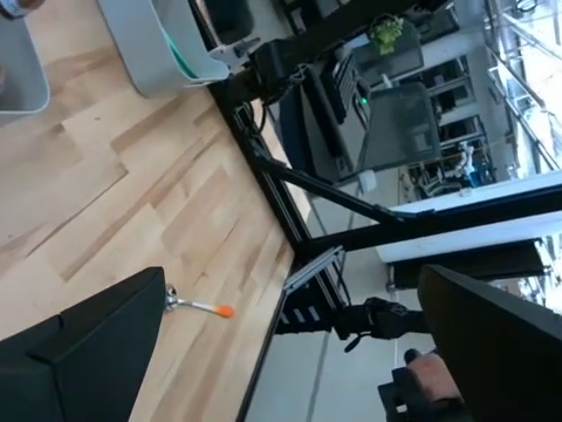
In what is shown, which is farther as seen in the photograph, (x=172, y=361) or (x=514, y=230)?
(x=514, y=230)

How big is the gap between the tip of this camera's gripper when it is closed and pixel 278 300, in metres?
0.635

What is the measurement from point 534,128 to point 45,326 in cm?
558.0

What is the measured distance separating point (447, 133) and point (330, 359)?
355.3 cm

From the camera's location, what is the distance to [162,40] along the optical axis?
46.0 centimetres

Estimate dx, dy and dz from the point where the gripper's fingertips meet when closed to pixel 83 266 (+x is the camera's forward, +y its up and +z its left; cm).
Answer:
(27.0, -3.8, 20.8)

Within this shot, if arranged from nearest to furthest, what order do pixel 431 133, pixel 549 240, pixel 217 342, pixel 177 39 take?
pixel 217 342 < pixel 177 39 < pixel 431 133 < pixel 549 240

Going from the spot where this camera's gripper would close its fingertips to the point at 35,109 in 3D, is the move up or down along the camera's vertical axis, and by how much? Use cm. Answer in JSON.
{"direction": "up", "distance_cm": 10.1}

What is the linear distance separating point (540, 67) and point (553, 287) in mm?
2519

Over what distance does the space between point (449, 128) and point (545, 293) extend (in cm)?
225.1

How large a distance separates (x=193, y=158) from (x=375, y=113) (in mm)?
1711

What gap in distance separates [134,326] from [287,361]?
2421 mm

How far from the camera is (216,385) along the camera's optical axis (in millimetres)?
515

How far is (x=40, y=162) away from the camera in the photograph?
14.29 inches

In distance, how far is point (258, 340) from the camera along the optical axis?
633mm

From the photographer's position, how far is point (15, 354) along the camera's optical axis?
2.26 inches

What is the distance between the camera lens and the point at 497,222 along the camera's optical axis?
2.246ft

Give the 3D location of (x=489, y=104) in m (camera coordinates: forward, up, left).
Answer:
(4.826, 1.308, -2.574)

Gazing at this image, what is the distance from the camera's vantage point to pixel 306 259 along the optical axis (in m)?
0.832

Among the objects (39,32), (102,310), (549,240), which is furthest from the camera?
(549,240)

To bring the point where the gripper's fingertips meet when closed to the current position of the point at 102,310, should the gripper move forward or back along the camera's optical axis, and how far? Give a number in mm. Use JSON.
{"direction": "back", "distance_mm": 35}

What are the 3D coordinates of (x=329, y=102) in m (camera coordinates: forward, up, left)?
(1.132, 0.319, -0.141)

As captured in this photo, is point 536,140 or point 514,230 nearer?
point 514,230

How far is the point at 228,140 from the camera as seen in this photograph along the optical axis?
2.306 feet

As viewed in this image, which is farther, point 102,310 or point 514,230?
point 514,230

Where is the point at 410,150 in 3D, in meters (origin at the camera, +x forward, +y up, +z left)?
(2.045, 0.318, -0.679)

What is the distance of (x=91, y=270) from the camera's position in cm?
38.8
